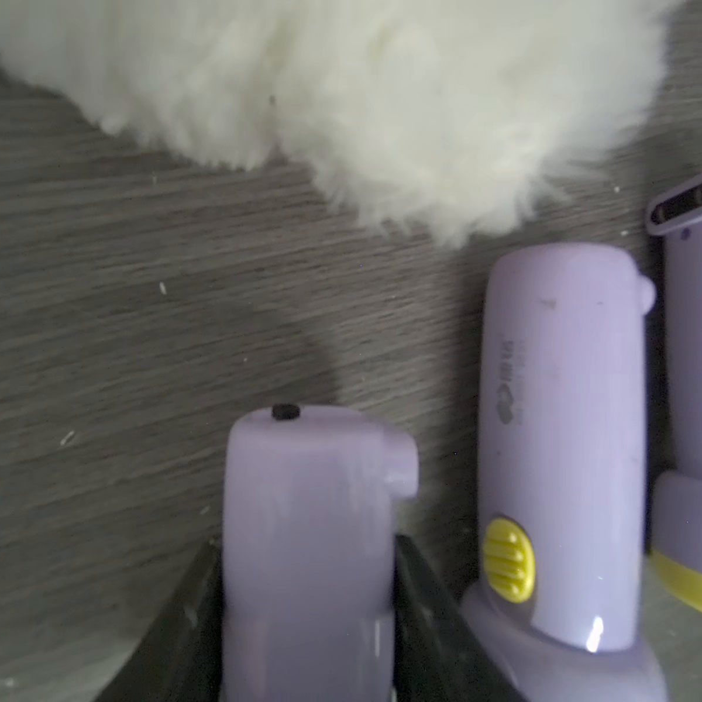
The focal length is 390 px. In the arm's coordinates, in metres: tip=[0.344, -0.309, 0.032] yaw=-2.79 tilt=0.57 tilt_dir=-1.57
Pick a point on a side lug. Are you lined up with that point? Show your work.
Side lug: at (400, 469)
Going straight down, the gripper lands at: (302, 559)
Gap right in the image ≈ 0.015 m
Gap up in the image ≈ 0.024 m
Image right, in the arm's axes = (cos(yaw), sin(yaw)) = (cos(-2.79), sin(-2.79)) = (-0.939, -0.344)
Image up, in the arm's axes = (-sin(yaw), cos(yaw)) = (0.344, -0.939)
Move = gap right × image right + gap up × image up = 0.015 × (-0.939, -0.344) + 0.024 × (0.344, -0.939) = (-0.006, -0.028) m
New position = tip + move = (0.344, -0.309) + (-0.006, -0.028) = (0.338, -0.337) m
Length of the move = √((-0.006)² + (-0.028)²) = 0.029 m
Lined up (within 0.02 m)? 0.029 ≥ 0.02, so no
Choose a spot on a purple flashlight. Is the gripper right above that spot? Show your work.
Purple flashlight: at (306, 487)
Going straight down, the gripper lands at: (302, 559)
Gap right in the image ≈ -0.004 m
Gap up in the image ≈ 0.023 m
Image right, in the arm's axes = (cos(yaw), sin(yaw)) = (cos(-2.79), sin(-2.79)) = (-0.939, -0.344)
Image up, in the arm's axes = (-sin(yaw), cos(yaw)) = (0.344, -0.939)
Move = gap right × image right + gap up × image up = -0.004 × (-0.939, -0.344) + 0.023 × (0.344, -0.939) = (0.012, -0.020) m
New position = tip + move = (0.344, -0.309) + (0.012, -0.020) = (0.356, -0.329) m
Length of the move = √(0.012² + (-0.020)²) = 0.023 m
Lined up (within 0.02 m)? 0.023 ≥ 0.02, so no
